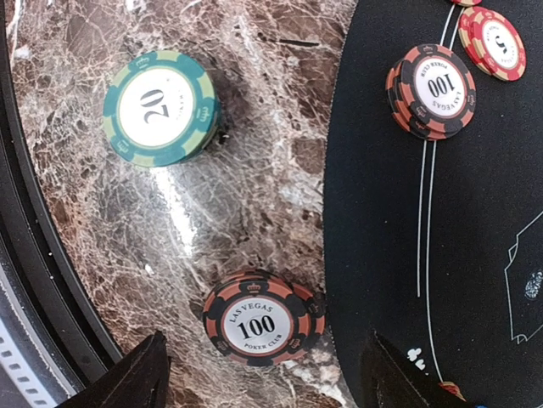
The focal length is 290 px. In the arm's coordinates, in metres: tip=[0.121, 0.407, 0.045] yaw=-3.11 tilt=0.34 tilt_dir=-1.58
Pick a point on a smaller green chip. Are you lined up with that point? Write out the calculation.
Smaller green chip: pixel (161, 104)
Where the gripper would land: (264, 333)
Gap right in the picture ~ -0.032 m
Gap up in the picture ~ 0.084 m
Picture right, in the arm's axes = (cos(yaw), sin(yaw)) = (cos(-3.11), sin(-3.11)) = (-1.000, -0.032)
Picture up, in the arm's axes = (-sin(yaw), cos(yaw)) = (0.032, -1.000)
Move = gap right * picture right + gap up * picture up = -0.032 * (-1.000, -0.032) + 0.084 * (0.032, -1.000) = (0.035, -0.083) m
New position = tip + move = (0.121, 0.407) + (0.035, -0.083) = (0.156, 0.324) m
Distance to move = sqrt(0.035**2 + (-0.083)**2) = 0.090 m
Lined up (within 0.02 m)? 0.090 >= 0.02, so no
